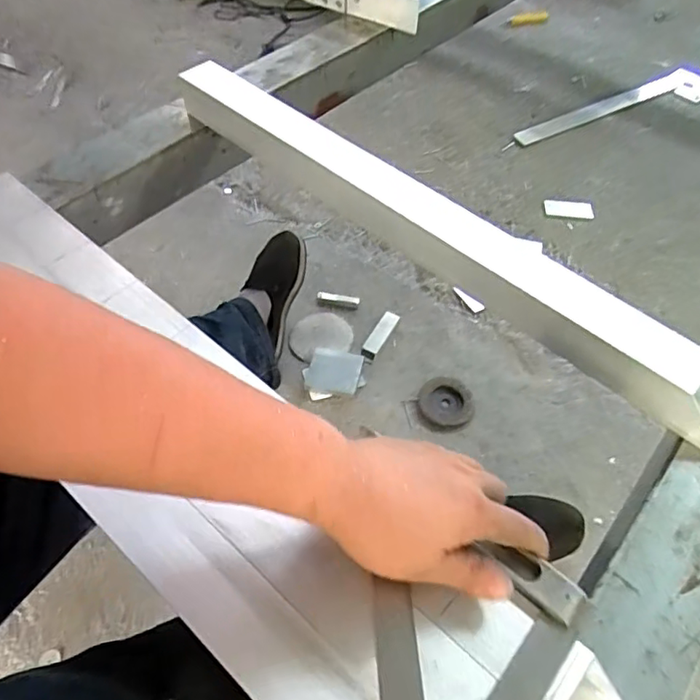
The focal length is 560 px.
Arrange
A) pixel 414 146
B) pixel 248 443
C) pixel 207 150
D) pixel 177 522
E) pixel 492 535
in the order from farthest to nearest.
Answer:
pixel 414 146
pixel 207 150
pixel 177 522
pixel 492 535
pixel 248 443

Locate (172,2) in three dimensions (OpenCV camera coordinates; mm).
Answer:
(-533, -1046, 1716)

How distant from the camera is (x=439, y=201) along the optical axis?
56.3 cm

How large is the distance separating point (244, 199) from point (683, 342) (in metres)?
1.041

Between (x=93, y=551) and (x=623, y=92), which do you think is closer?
(x=93, y=551)

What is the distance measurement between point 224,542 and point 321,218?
0.974 metres

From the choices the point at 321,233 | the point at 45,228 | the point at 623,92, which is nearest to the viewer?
the point at 45,228

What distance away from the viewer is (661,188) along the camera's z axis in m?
1.395

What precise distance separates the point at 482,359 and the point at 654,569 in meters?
0.660

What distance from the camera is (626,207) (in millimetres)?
1340

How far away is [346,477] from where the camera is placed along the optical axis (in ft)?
1.021

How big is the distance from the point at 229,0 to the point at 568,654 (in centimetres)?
190.9

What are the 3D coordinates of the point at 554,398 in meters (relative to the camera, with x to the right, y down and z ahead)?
(0.366, 0.087, 0.998)

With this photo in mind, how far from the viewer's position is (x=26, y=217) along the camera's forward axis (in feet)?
1.760

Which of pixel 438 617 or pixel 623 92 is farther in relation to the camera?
pixel 623 92

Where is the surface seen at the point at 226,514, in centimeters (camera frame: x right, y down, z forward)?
(-8.3, 11.0, 37.7)

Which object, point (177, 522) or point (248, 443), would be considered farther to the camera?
point (177, 522)

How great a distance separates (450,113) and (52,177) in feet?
3.735

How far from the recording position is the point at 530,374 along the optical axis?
40.46 inches

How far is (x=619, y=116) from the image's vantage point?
1598 mm

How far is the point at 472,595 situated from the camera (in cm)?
33.1

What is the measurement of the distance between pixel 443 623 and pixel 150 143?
64.6 centimetres

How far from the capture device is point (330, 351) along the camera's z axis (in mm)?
1021
